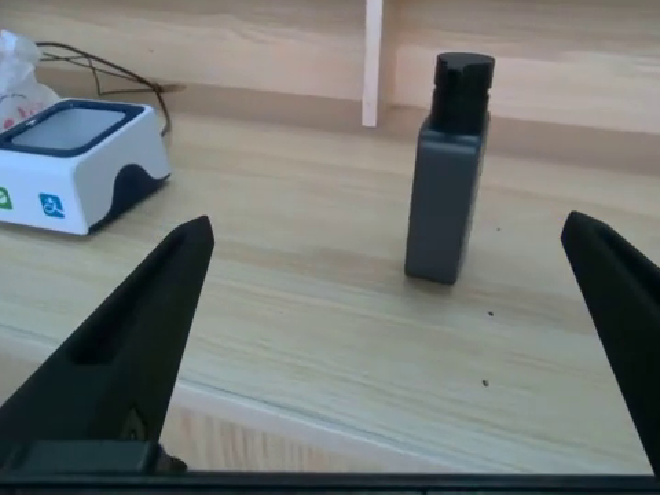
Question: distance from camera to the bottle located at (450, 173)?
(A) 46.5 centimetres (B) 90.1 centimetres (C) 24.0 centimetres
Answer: C

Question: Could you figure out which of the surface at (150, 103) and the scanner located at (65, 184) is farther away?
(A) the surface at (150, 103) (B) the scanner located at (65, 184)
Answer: A

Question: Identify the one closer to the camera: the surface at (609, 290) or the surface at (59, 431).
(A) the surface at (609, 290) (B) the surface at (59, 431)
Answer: B

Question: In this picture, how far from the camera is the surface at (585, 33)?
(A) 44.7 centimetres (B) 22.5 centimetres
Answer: A

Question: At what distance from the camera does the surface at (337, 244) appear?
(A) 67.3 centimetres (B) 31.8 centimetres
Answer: B

